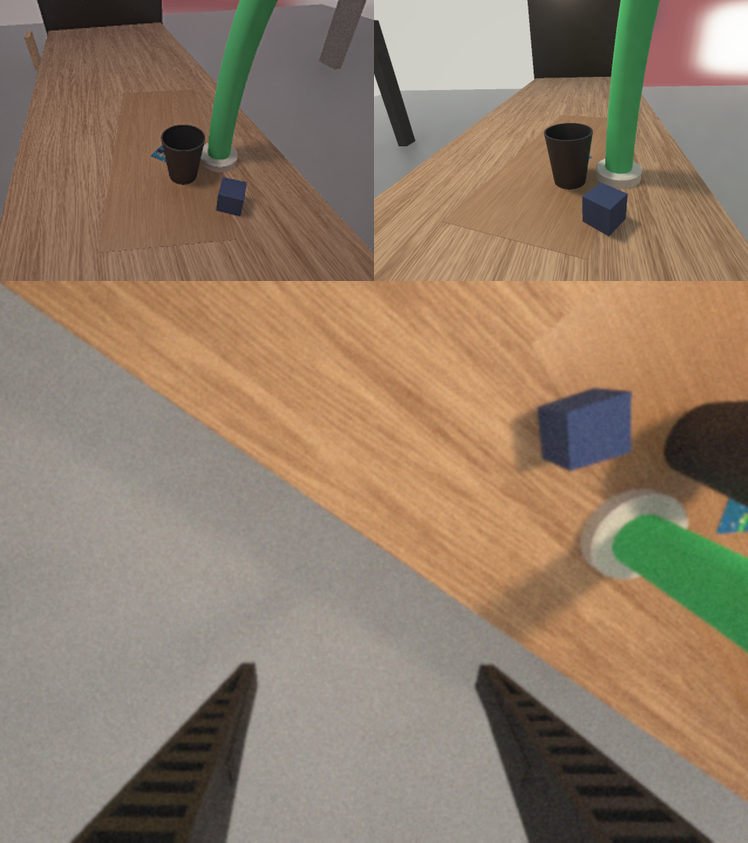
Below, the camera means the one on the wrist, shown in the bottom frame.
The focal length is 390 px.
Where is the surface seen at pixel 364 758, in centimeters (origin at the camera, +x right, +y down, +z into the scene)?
(-5.5, 83.7, 168.0)

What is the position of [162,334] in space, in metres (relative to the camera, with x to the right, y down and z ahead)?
(-0.172, -0.183, 0.301)

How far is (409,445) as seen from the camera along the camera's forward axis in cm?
36.6

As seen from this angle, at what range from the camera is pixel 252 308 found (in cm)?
30.2

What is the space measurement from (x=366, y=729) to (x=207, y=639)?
0.737 metres

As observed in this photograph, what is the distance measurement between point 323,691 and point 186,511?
2.695 feet

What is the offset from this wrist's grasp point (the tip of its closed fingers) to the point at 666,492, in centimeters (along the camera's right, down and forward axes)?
(28.1, -10.2, 29.5)

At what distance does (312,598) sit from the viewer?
1.297m

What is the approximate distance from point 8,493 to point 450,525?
1.301 m

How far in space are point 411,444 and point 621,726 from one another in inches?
72.23

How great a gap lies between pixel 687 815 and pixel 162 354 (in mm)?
2773

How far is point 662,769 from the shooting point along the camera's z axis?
1881 mm

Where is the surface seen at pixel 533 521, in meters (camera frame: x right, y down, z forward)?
(0.156, -0.040, 0.416)

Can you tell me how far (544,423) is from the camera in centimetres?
36.0

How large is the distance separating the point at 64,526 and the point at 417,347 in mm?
1231

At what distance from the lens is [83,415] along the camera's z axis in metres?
0.966

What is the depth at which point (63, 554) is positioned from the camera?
1.126m

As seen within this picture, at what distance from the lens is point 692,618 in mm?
494

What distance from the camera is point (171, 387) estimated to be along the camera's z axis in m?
0.318
